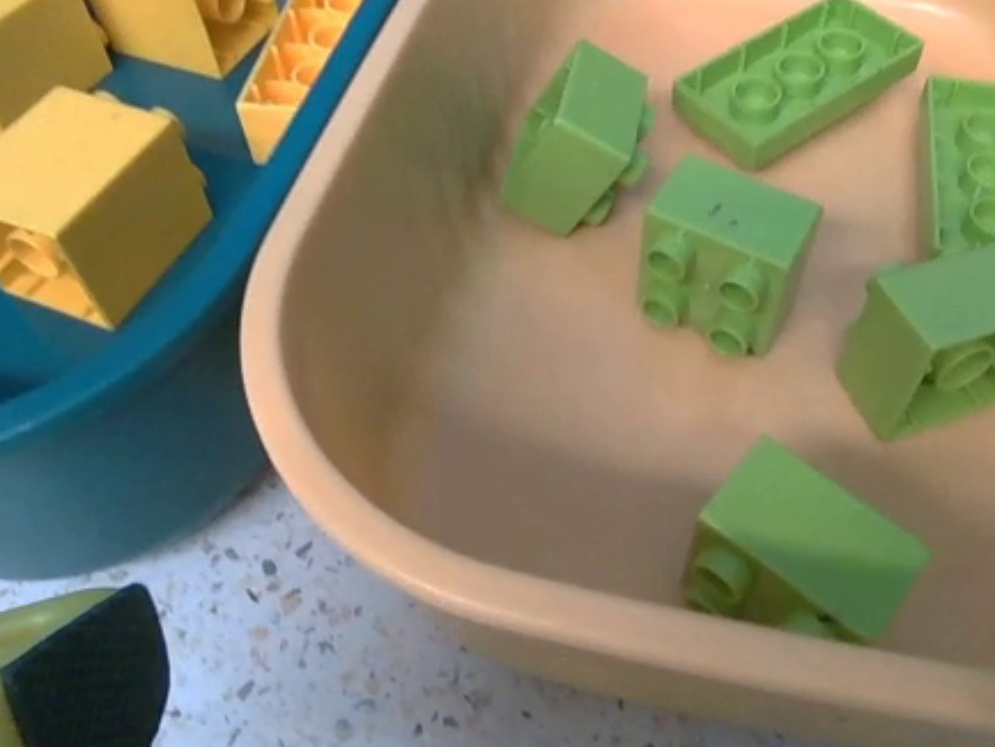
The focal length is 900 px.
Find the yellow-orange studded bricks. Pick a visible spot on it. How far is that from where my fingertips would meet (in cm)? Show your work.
Where the fingertips would meet: at (598, 635), depth ~ 9.3 cm
Yellow-orange studded bricks: at (72, 201), depth ~ 18.1 cm
Forward = object depth - fingertip depth = 18.1 - 9.3 = 8.8 cm
Right of the fingertips ~ -10.5 cm
Down from the fingertips ~ -5.5 cm
Straight-line distance = sqrt(forward**2 + right**2 + down**2) = sqrt(8.8**2 + (-10.5)**2 + (-5.5)**2) = 14.8 cm
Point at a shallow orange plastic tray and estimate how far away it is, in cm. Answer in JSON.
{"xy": [338, 281], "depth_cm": 14.7}
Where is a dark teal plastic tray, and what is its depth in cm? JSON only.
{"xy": [76, 456], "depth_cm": 12.3}
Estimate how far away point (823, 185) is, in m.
0.230
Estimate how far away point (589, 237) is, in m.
0.216
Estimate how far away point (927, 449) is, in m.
0.184
